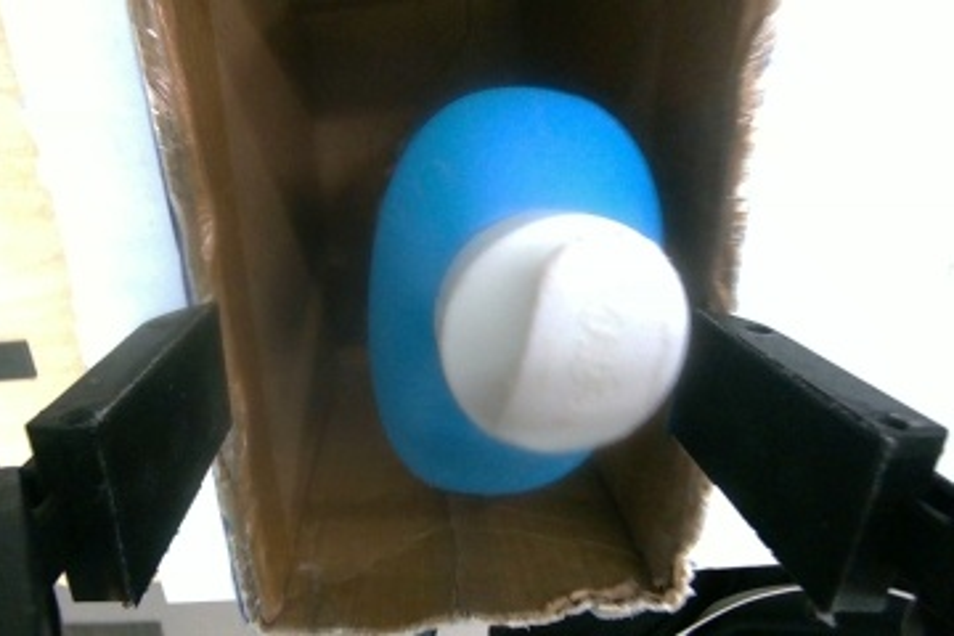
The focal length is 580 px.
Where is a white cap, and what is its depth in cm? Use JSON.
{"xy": [563, 308], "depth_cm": 7.1}
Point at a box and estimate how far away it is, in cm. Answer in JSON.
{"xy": [515, 565], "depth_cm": 13.7}
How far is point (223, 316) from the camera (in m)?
0.096
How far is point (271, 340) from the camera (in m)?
0.149
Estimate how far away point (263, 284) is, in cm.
14.4
